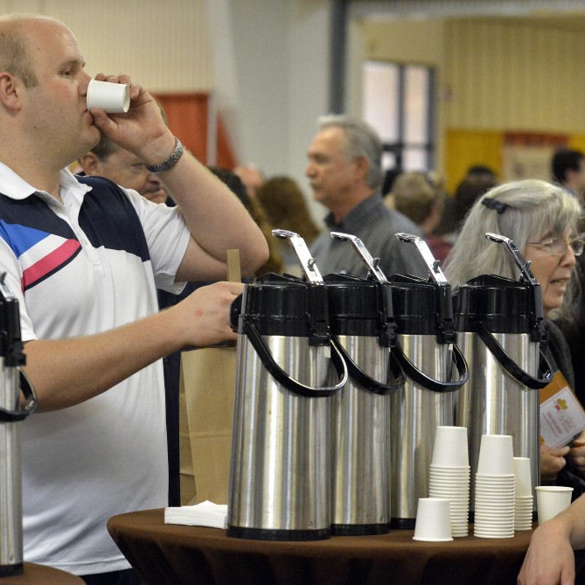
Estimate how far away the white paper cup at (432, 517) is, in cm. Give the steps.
Opposite edges: (432, 497), (432, 542)
Actual size ≈ 6.1 cm
Size in pixels = 542 − 497 = 45 px
Focal length ≈ 2680 px
Distance = focal length × actual size ÷ size in pixels = 2680 × 6.1 ÷ 45 = 363.3 cm
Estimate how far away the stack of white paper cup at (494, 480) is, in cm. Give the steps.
Opposite edges: (496, 435), (494, 538)
Actual size ≈ 14.3 cm
Size in pixels = √((496 − 494)² + (538 − 435)²) = 103 px
Distance = focal length × actual size ÷ size in pixels = 2680 × 14.3 ÷ 103 = 372.1 cm
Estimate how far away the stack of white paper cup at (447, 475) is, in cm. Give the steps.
Opposite edges: (453, 425), (453, 537)
Actual size ≈ 15.4 cm
Size in pixels = 537 − 425 = 112 px
Distance = focal length × actual size ÷ size in pixels = 2680 × 15.4 ÷ 112 = 368.5 cm
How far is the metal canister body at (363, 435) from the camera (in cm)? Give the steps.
Opposite edges: (360, 335), (359, 534)
Actual size ≈ 27.3 cm
Size in pixels = √((360 − 359)² + (534 − 335)²) = 199 px
Distance = focal length × actual size ÷ size in pixels = 2680 × 27.3 ÷ 199 = 367.7 cm
